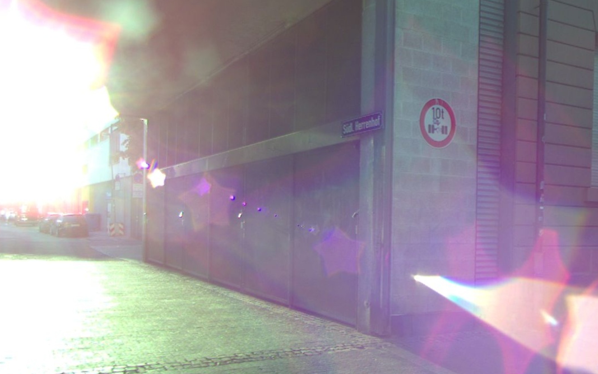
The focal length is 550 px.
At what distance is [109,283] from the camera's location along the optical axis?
1070 centimetres

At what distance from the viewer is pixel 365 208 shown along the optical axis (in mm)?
6576

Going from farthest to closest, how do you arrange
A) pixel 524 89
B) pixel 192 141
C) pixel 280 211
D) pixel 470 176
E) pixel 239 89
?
pixel 192 141, pixel 239 89, pixel 280 211, pixel 524 89, pixel 470 176

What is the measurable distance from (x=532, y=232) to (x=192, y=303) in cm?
497

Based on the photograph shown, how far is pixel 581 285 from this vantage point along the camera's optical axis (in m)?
7.89

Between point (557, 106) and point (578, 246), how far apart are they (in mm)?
1912

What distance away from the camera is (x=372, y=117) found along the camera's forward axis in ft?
21.0

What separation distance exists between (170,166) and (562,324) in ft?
32.3

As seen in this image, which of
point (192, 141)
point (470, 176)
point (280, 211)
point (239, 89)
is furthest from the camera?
point (192, 141)

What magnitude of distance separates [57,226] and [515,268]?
3100 centimetres

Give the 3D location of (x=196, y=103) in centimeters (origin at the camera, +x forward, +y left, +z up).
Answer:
(1274, 236, 184)

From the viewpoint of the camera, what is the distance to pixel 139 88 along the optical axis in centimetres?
1356

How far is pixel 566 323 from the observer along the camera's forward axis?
754cm

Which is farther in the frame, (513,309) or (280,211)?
(280,211)

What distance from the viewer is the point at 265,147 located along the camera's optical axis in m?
9.16

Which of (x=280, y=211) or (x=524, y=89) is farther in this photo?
(x=280, y=211)

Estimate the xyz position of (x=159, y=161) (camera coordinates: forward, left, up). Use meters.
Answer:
(15.48, 3.93, 0.70)

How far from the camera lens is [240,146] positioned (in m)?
9.94

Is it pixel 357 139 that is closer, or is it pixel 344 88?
pixel 357 139

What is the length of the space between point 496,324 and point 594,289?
7.15ft

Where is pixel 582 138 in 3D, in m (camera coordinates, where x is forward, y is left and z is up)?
(8.02, -4.05, 0.66)

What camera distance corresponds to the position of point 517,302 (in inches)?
288

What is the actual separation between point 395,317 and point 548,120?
3.48 m
